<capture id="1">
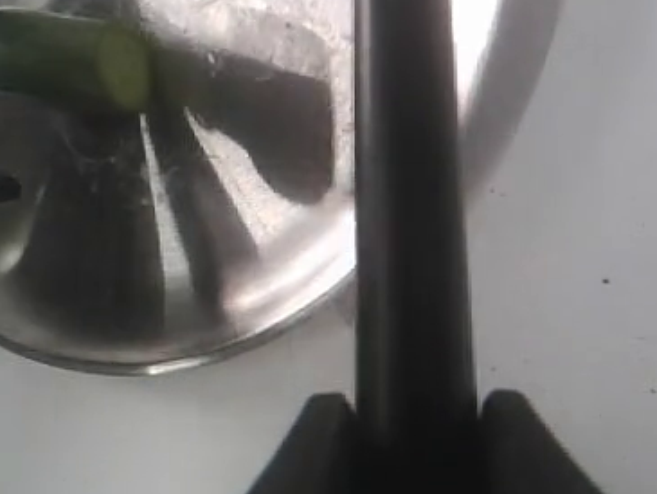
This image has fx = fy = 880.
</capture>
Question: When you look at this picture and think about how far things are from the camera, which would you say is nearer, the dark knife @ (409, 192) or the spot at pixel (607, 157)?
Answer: The dark knife @ (409, 192) is nearer the lens.

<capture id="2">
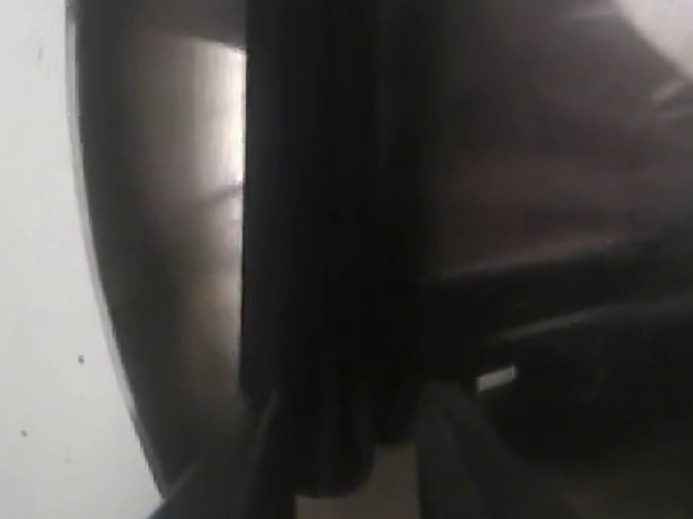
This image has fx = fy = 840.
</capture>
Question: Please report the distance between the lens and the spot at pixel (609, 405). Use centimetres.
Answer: Its depth is about 12.0 centimeters.

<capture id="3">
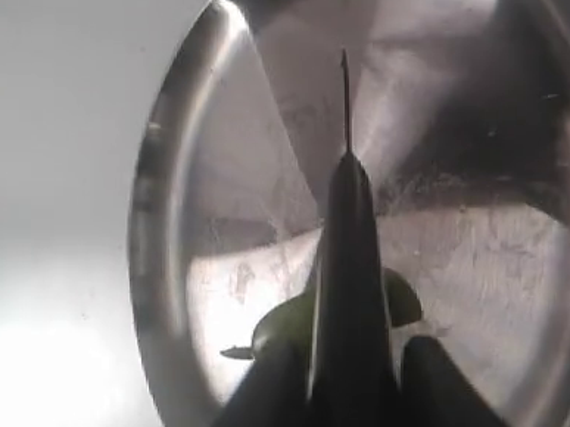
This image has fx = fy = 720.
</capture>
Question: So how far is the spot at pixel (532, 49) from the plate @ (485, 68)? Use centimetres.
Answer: Roughly 1.9 centimeters in a straight line.

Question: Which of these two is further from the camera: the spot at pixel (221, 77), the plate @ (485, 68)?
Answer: The spot at pixel (221, 77) sits farther back.

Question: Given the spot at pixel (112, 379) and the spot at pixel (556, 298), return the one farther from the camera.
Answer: Looks like the spot at pixel (112, 379).

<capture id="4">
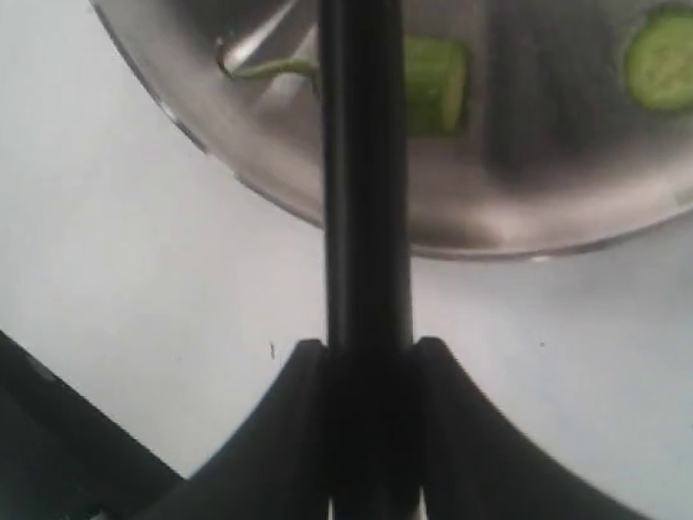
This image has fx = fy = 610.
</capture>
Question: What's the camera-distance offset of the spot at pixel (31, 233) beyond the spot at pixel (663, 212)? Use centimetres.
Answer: Around 9.1 centimeters deeper.

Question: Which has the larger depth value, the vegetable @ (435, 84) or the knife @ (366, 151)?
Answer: the vegetable

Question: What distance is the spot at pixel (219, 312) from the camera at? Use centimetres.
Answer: About 25.5 centimeters.

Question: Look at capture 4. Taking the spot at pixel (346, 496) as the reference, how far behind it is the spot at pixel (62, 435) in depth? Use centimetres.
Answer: About 23.5 centimeters further away.

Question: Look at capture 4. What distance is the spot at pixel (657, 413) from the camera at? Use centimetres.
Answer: It's about 20.9 centimeters away.

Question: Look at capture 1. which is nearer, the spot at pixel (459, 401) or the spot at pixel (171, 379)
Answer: It's the spot at pixel (459, 401).

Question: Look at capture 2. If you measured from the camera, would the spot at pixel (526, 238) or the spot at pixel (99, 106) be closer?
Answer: The spot at pixel (526, 238) is nearer the lens.

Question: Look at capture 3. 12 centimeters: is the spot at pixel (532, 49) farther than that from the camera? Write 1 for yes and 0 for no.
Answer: 1

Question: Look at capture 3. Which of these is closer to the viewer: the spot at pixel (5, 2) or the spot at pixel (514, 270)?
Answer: The spot at pixel (514, 270), by the look of it.

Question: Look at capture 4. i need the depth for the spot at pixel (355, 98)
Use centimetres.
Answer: Close to 10.5 centimeters.

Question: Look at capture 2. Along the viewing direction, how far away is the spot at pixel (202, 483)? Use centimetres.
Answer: That's 9.4 centimeters.

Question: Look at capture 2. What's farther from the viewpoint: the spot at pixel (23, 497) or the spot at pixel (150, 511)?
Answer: The farther one is the spot at pixel (23, 497).

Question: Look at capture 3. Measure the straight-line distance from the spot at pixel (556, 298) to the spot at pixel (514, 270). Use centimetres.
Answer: Estimated: 1.7 centimeters.

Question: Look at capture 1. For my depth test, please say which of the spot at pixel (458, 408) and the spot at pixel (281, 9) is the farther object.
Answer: The spot at pixel (281, 9) is deeper.

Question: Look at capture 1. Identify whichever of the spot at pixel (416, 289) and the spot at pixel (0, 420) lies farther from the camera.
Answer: It would be the spot at pixel (0, 420).

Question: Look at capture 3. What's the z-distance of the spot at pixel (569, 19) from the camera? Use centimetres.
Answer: Somewhere near 24.0 centimeters.

